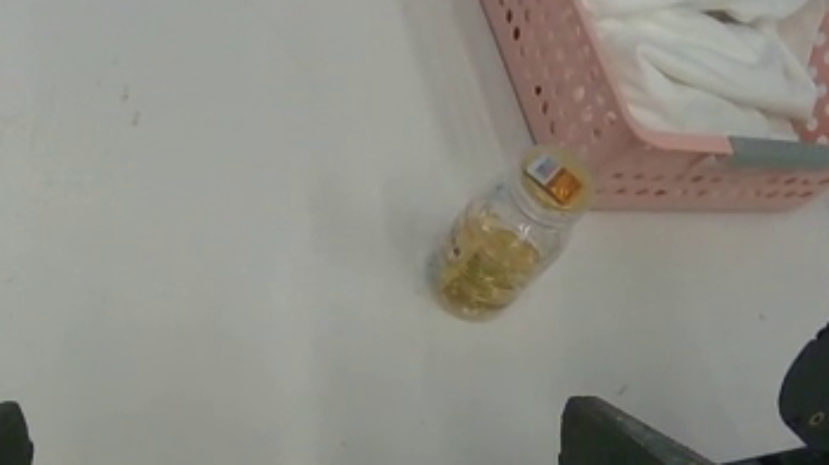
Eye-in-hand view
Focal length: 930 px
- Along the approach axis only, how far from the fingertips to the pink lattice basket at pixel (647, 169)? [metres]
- 0.300 m
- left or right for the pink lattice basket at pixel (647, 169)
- Right
